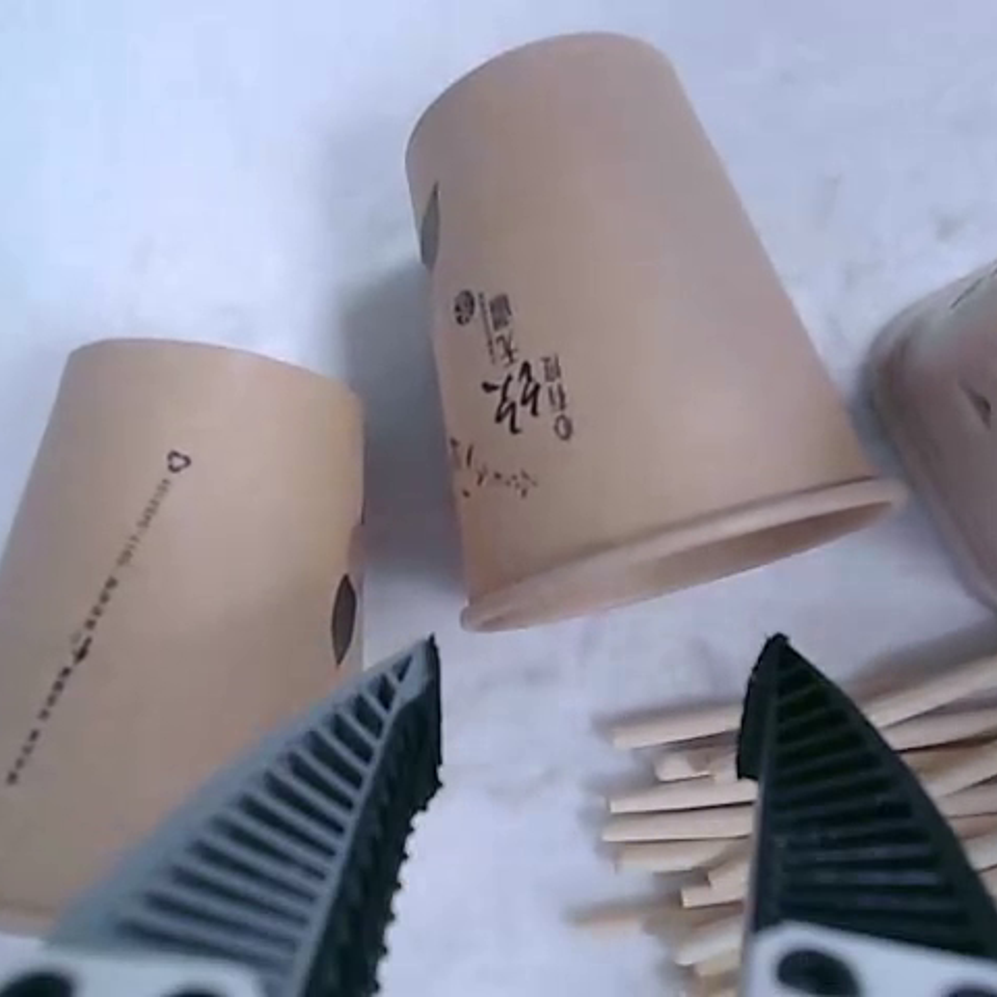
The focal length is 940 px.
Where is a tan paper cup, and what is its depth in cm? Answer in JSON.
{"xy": [651, 435], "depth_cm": 12.6}
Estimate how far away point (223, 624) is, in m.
0.14
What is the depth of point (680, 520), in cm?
12.1
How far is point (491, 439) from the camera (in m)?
0.14
